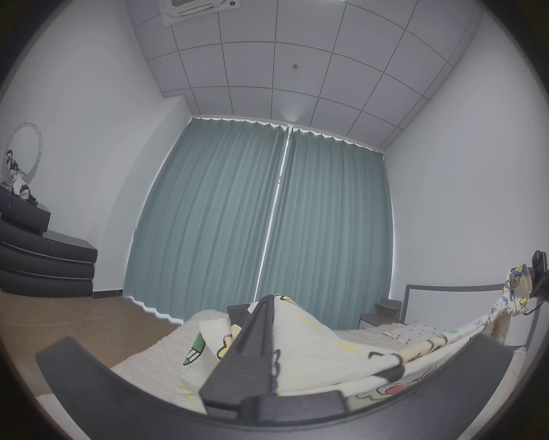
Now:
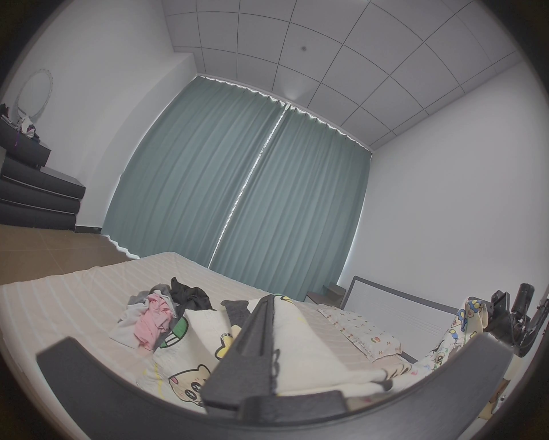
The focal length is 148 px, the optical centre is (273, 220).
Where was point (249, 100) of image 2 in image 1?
[251, 131]
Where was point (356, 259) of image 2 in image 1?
[403, 267]
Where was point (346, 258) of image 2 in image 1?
[391, 268]
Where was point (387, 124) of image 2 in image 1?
[391, 121]
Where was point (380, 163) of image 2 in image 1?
[396, 162]
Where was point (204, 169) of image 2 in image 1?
[224, 211]
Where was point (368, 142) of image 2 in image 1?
[377, 144]
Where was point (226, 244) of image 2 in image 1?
[265, 287]
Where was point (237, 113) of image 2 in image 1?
[243, 147]
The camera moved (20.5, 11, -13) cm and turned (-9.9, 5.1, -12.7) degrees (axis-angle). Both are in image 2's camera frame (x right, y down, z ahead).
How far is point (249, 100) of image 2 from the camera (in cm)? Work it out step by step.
In image 1: (251, 131)
Lens distortion: too large to triangulate
Estimated depth ~ 183.9 cm
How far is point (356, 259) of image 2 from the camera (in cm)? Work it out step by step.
In image 1: (403, 267)
Lens distortion: too large to triangulate
Estimated depth ~ 169.3 cm
